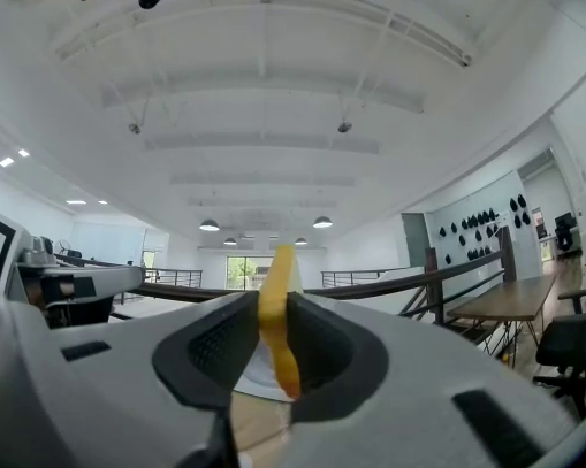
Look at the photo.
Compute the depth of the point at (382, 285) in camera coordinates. 99.6 cm
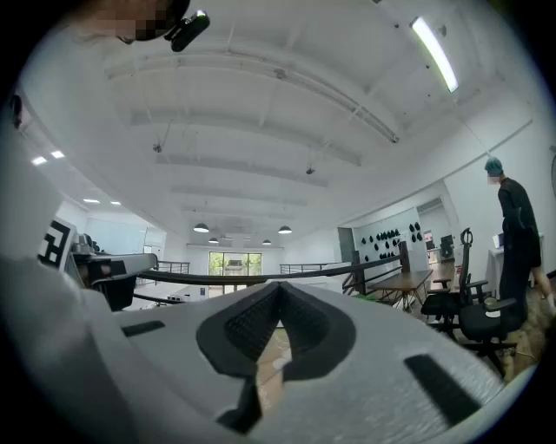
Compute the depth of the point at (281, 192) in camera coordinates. 464.9 cm
